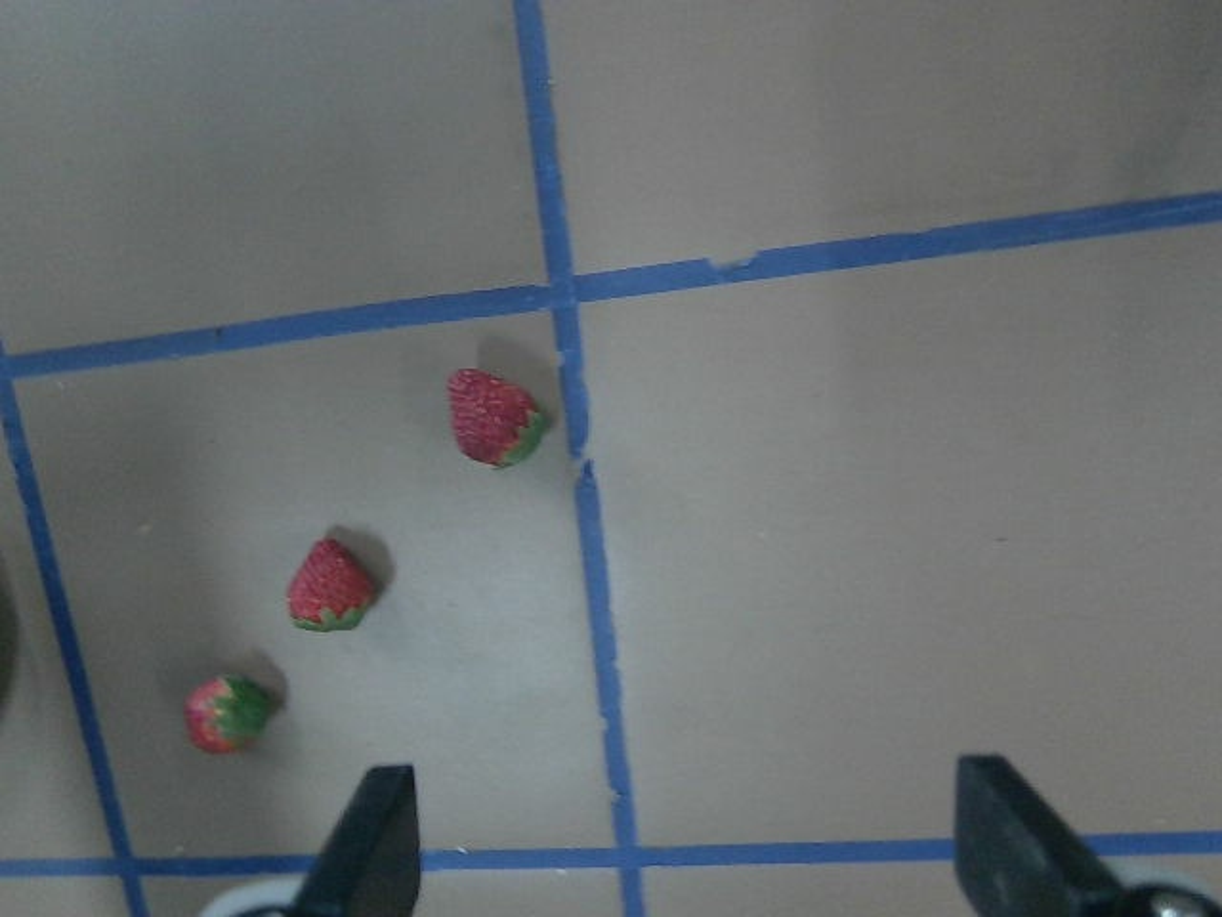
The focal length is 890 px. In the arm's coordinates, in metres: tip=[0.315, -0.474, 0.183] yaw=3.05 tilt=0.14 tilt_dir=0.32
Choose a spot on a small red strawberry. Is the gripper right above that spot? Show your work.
Small red strawberry: at (499, 421)
Spot straight below the gripper: (710, 535)
Gap right in the image ≈ -0.073 m
Gap up in the image ≈ 0.049 m
Image right, in the arm's axes = (cos(yaw), sin(yaw)) = (cos(3.05), sin(3.05)) = (-0.996, 0.091)
Image up, in the arm's axes = (-sin(yaw), cos(yaw)) = (-0.091, -0.996)
Move = gap right * image right + gap up * image up = -0.073 * (-0.996, 0.091) + 0.049 * (-0.091, -0.996) = (0.068, -0.055) m
Goal = tip + move = (0.315, -0.474) + (0.068, -0.055) = (0.383, -0.529) m
Length of the move = sqrt(0.068^2 + (-0.055)^2) = 0.087 m
Lined up (within 0.02 m)? 0.087 >= 0.02, so no
